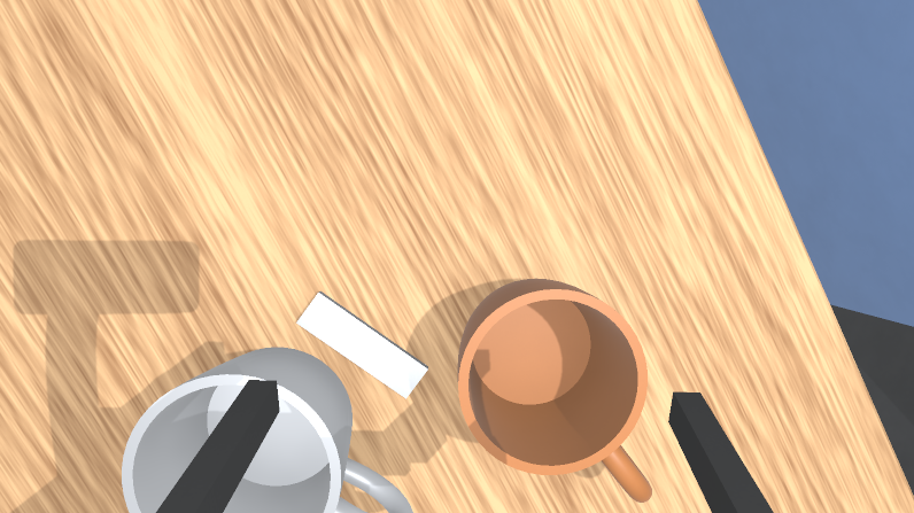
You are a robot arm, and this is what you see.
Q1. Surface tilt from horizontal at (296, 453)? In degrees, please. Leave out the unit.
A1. 0

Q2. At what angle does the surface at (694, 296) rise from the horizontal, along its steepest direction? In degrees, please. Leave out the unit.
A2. 0

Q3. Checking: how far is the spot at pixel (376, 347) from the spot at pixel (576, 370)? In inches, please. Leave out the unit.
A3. 3.9

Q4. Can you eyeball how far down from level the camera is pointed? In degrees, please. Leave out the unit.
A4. 85

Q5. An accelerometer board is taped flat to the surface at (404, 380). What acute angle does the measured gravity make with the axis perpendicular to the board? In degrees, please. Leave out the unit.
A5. 0

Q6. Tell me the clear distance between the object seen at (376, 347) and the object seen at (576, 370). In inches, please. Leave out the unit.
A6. 0.7

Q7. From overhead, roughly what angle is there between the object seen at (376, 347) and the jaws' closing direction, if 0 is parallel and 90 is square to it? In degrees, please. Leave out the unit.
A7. 35

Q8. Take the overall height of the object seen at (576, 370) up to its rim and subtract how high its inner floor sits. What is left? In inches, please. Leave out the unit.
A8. 2.5

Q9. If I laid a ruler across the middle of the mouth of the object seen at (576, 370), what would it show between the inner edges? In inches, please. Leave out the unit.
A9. 2.6

